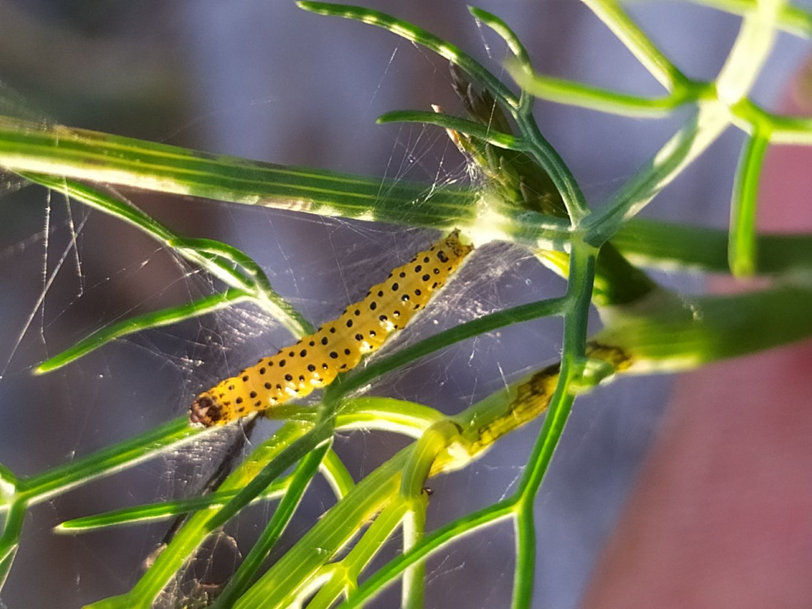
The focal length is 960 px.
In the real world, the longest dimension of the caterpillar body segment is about 2 centimeters.
